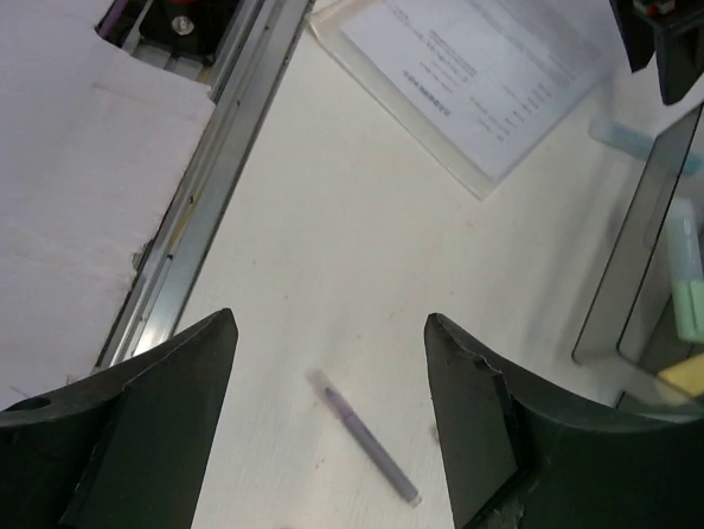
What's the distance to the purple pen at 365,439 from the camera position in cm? 34.0
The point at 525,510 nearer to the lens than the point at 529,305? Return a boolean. True
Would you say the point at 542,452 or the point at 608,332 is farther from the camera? point at 608,332
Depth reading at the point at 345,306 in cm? 37.4
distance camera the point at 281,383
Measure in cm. 34.7
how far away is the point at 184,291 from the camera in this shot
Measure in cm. 36.0
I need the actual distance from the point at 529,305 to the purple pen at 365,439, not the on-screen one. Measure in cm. 18.4
